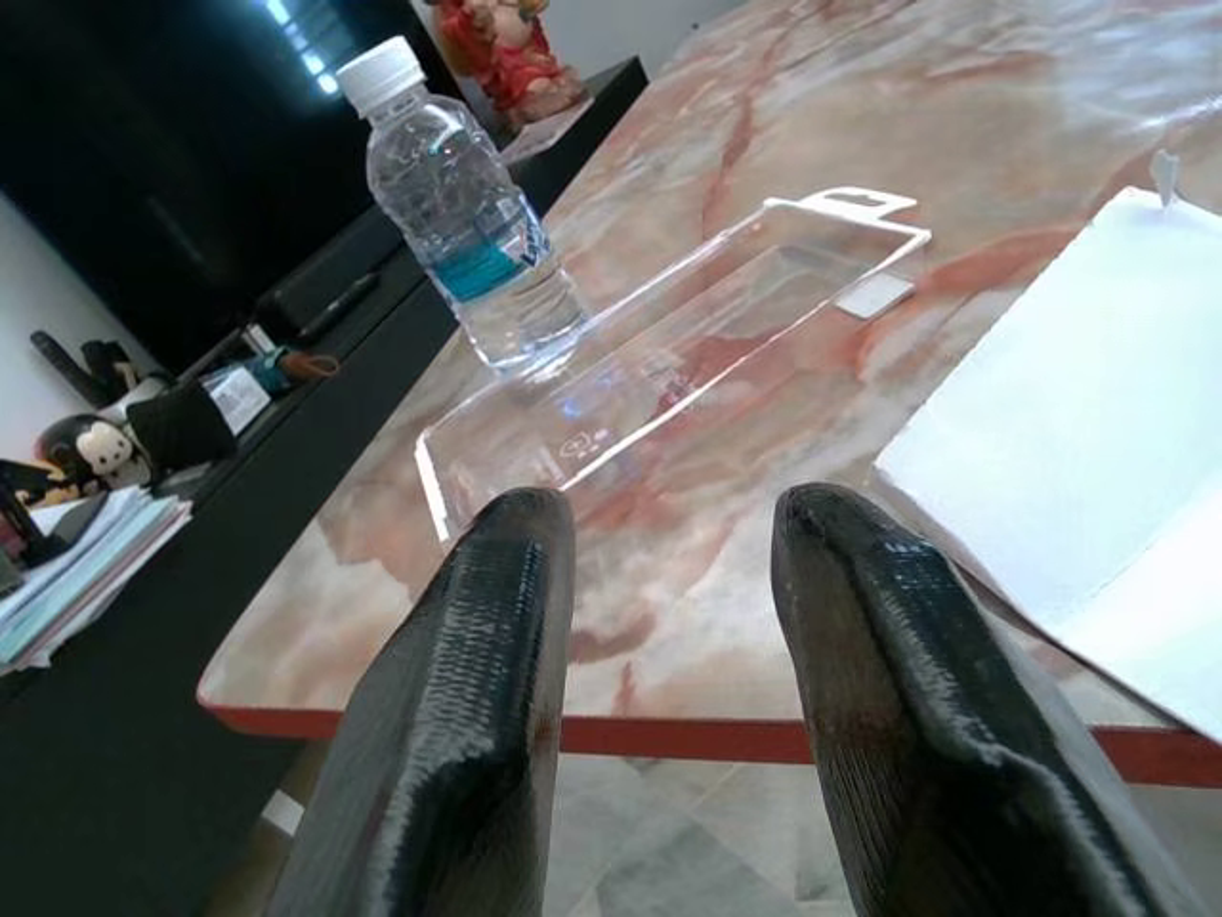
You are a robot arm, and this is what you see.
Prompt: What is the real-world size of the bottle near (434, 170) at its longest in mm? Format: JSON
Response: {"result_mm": 135}

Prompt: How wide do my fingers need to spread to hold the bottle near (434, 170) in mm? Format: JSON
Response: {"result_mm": 49}

